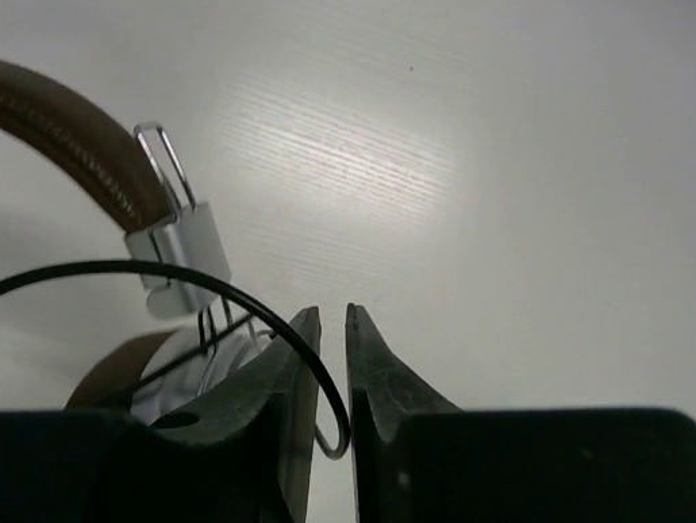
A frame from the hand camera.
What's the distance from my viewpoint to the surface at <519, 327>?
37.2 cm
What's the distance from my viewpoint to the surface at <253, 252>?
32.0 cm
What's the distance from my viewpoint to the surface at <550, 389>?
38.0 cm
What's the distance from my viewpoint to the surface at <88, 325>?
29.4 cm
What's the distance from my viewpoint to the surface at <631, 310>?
40.0 cm
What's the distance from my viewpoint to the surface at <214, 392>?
8.8 cm
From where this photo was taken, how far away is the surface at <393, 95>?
34.6 cm
